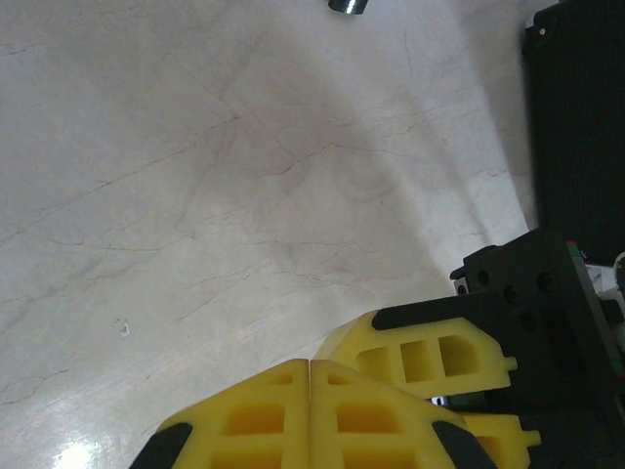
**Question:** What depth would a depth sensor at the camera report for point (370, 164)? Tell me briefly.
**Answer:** 13.3 inches.

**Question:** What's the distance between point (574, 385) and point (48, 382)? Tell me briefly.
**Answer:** I get 10.1 inches.

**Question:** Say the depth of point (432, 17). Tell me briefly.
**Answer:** About 14.5 inches from the camera.

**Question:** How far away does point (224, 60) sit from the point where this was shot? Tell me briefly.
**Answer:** The camera is 10.4 inches from point (224, 60).

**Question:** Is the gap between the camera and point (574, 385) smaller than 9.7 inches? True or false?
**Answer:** True.

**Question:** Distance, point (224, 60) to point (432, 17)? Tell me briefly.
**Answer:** Just about 8.9 inches.

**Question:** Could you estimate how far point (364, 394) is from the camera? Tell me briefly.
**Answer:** Close to 2.8 inches.

